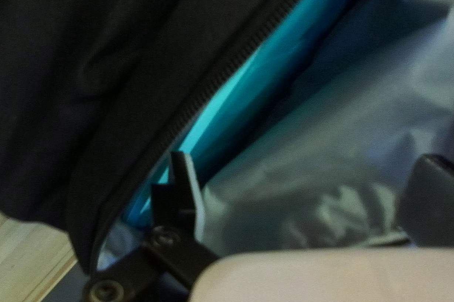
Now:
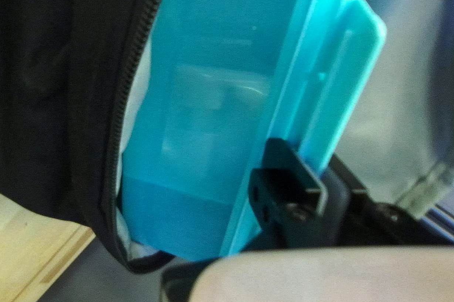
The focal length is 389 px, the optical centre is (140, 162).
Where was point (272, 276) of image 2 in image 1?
on the gripper
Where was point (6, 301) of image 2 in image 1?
out of view
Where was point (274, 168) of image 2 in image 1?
moved
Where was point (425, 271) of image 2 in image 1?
on the gripper
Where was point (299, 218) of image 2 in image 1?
on the gripper
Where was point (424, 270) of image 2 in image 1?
on the gripper
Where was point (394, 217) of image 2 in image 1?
on the gripper
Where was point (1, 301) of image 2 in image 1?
out of view
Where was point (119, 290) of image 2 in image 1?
out of view
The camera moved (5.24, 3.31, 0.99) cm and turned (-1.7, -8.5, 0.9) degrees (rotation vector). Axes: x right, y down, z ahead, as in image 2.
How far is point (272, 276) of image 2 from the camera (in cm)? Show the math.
In image 1: it moves with the camera, so can't triangulate
Depth by eye ≈ 8.4 cm
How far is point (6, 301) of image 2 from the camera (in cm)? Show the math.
In image 1: out of view, so can't triangulate
Depth by eye ≈ 51.1 cm
